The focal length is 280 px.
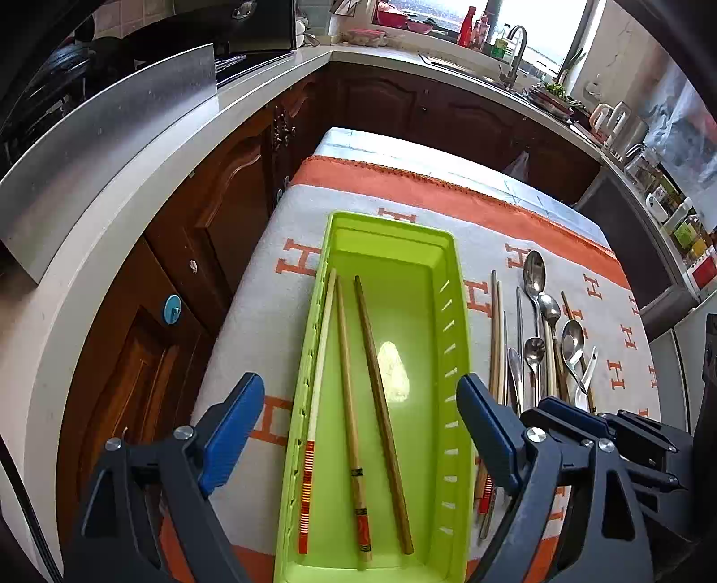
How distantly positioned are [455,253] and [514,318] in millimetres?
109

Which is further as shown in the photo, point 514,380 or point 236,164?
point 236,164

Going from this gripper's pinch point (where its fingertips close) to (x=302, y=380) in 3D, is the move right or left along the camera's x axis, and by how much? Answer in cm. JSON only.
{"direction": "left", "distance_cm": 3.3}

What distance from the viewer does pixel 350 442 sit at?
0.18 m

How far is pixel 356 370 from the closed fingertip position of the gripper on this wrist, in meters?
0.09

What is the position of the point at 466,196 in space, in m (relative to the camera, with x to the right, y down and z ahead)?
(0.164, -0.162, 0.367)

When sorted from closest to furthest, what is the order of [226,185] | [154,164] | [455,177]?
1. [154,164]
2. [226,185]
3. [455,177]

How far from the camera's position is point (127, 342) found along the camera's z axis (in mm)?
207

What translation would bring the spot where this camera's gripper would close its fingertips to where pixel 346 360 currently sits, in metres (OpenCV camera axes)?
(-0.008, 0.009, 0.083)

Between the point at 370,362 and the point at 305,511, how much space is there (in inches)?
4.99

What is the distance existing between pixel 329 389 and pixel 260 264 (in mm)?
135

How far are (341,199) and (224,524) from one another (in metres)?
0.35

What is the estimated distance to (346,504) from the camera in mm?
160

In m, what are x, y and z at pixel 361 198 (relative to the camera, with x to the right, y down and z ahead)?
(0.005, -0.130, 0.322)

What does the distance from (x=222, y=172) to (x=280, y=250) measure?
196 millimetres

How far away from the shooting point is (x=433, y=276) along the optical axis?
26.8 cm

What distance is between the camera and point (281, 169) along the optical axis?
22.38 inches

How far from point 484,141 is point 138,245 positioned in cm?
102.7

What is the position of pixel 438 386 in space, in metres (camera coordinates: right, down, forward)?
(0.067, 0.068, 0.214)

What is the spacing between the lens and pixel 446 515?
14.5cm

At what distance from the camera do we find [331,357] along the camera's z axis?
0.708 ft

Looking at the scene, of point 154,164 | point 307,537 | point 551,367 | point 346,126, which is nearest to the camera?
point 307,537

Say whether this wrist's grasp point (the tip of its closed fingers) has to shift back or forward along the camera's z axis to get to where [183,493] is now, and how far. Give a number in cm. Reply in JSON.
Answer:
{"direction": "back", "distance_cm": 8.4}

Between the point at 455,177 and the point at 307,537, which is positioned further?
the point at 455,177

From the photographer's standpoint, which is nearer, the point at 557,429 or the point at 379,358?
the point at 557,429

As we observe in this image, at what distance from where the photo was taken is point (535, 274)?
11.21 inches

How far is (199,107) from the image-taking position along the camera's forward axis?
9.81 inches
